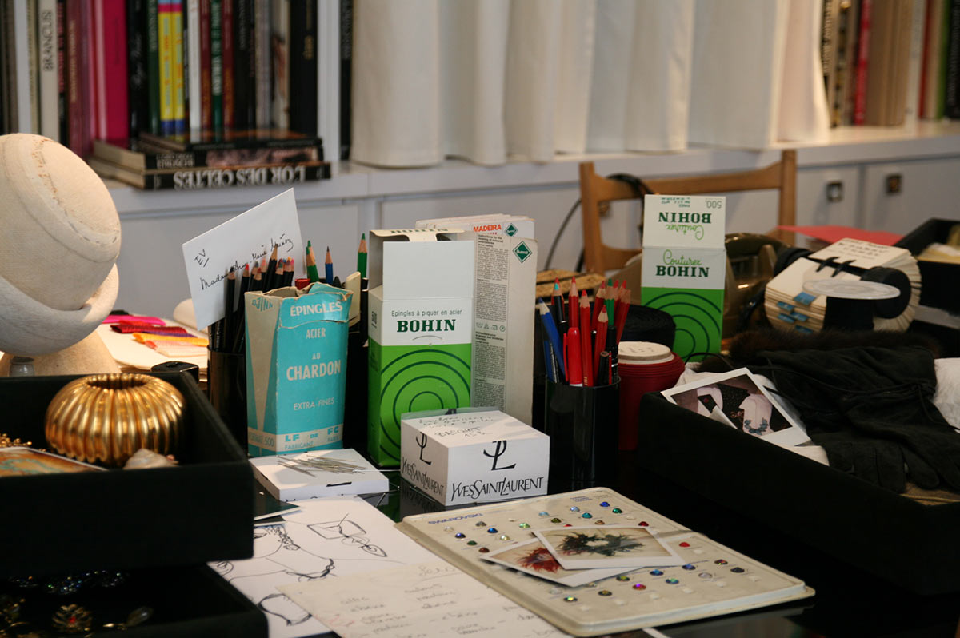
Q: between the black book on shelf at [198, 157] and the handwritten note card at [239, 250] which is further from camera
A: the black book on shelf
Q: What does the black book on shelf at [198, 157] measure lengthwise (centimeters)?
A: I'd guess 29.0 cm.
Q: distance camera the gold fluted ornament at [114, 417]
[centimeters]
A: 102.5 cm, roughly.
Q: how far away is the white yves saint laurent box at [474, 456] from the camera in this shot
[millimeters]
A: The camera is 1154 mm from the white yves saint laurent box at [474, 456].
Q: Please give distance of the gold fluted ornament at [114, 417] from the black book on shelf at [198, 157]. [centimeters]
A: ~100.2 cm
